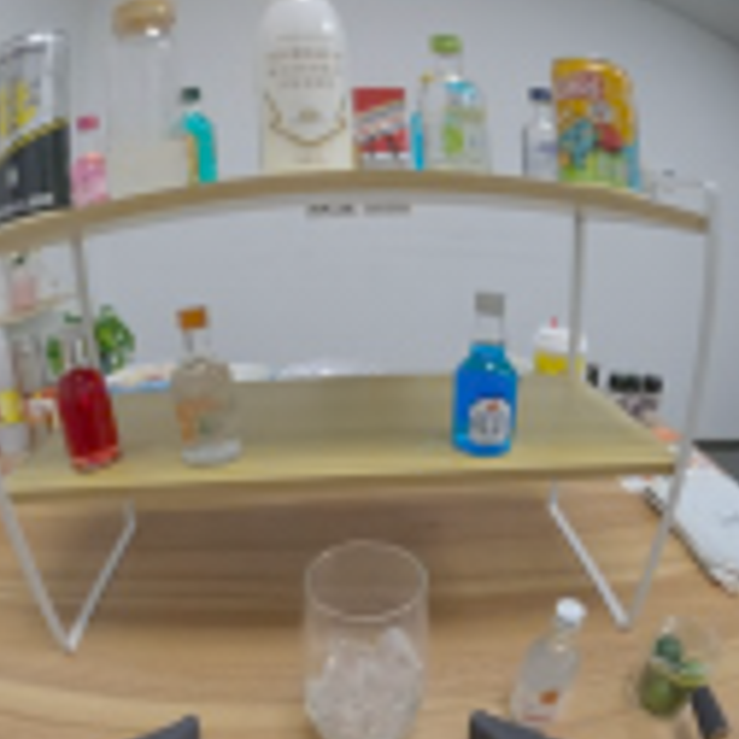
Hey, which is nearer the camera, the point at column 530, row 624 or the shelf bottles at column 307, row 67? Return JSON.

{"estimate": "shelf bottles at column 307, row 67"}

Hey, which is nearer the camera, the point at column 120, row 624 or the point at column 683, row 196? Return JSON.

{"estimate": "point at column 120, row 624"}

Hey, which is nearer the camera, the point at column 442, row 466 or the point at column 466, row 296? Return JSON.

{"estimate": "point at column 442, row 466"}

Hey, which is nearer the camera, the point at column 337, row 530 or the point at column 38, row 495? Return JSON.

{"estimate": "point at column 38, row 495"}

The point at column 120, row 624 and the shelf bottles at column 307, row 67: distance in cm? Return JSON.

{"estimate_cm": 43.9}

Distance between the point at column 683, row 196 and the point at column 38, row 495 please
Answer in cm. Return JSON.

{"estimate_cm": 270.7}

